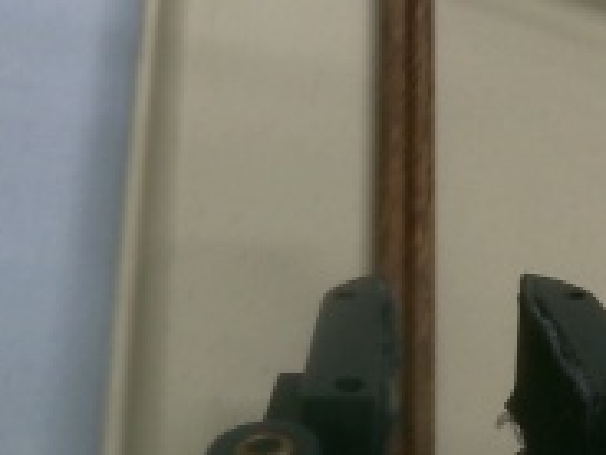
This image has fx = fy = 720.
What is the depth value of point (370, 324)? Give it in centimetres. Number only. 9.0
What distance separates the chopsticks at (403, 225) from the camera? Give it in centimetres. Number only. 15.1
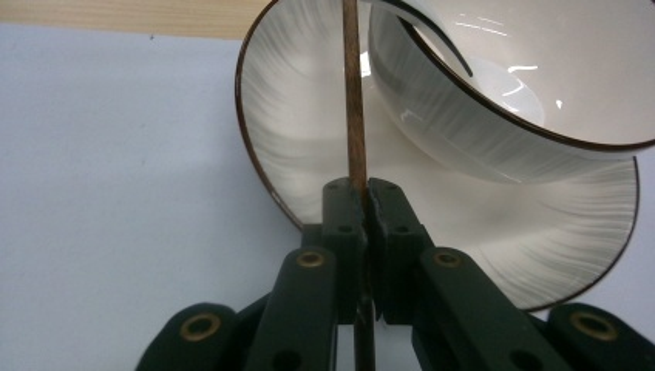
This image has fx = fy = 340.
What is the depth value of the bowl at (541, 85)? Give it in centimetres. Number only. 14.8
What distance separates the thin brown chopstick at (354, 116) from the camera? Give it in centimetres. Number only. 12.0
